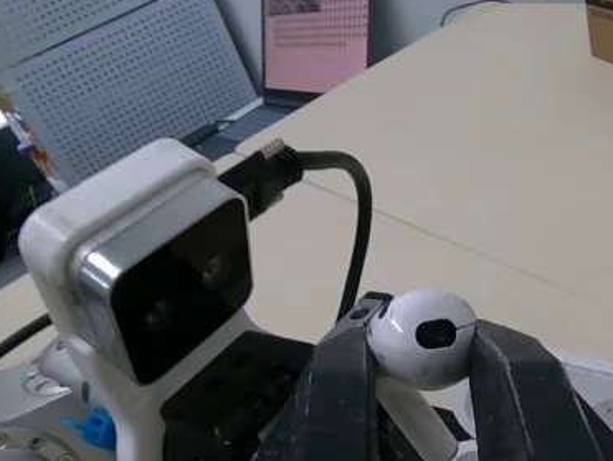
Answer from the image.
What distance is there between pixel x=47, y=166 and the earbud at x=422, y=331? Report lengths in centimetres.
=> 130.4
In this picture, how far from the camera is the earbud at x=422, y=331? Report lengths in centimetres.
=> 9.3
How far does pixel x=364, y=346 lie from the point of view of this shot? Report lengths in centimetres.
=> 8.8
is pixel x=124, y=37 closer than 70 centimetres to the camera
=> no
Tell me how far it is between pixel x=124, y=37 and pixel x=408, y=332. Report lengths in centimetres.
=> 127.3
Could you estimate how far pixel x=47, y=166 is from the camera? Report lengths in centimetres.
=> 128.7
